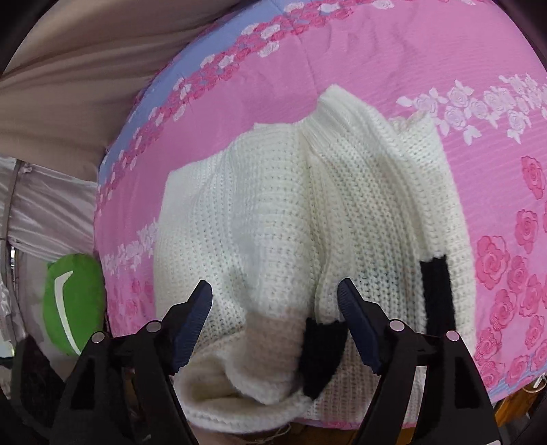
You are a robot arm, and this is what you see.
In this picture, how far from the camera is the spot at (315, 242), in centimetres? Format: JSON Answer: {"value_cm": 12.7}
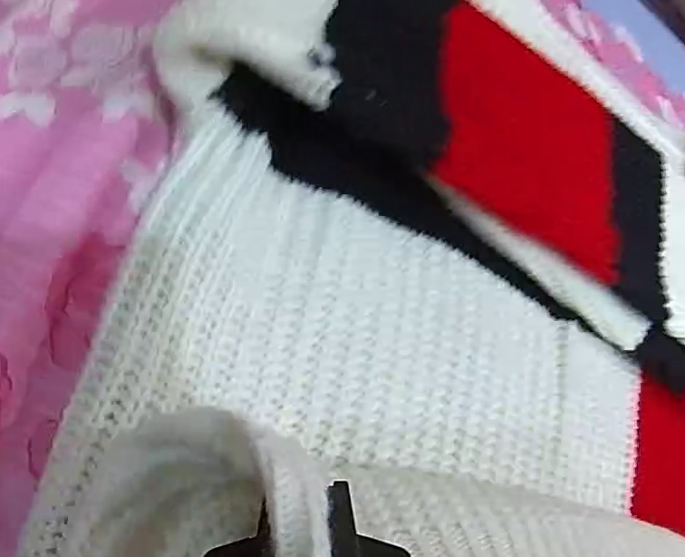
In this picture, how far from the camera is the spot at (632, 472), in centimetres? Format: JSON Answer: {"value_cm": 20.8}
